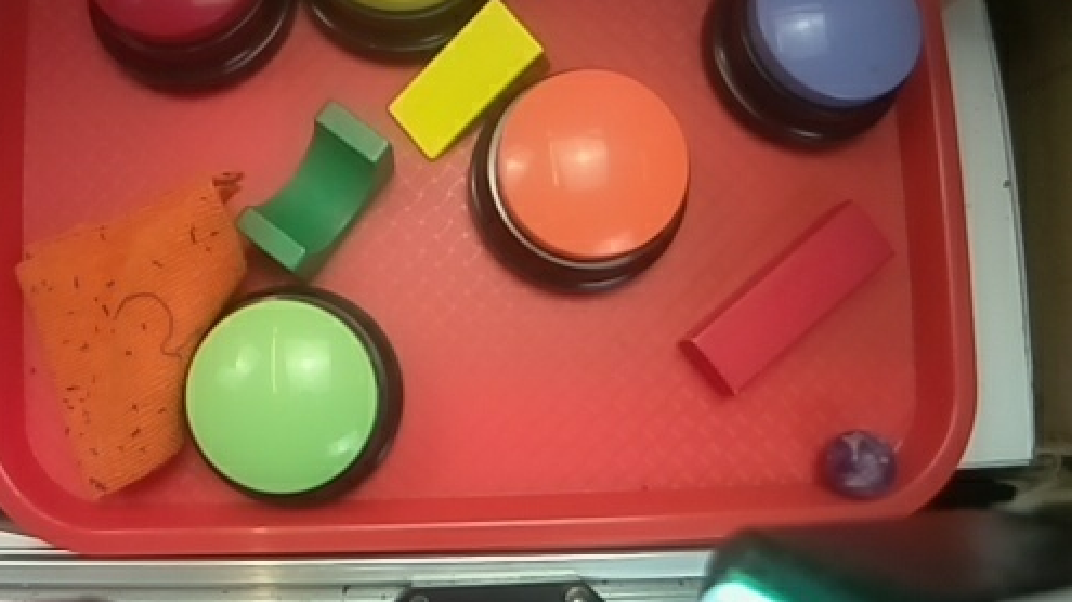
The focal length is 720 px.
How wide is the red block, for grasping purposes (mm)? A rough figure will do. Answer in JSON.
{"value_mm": 31}
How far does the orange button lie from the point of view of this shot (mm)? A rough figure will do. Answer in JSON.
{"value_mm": 261}
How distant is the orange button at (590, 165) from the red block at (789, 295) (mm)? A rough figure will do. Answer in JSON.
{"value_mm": 98}
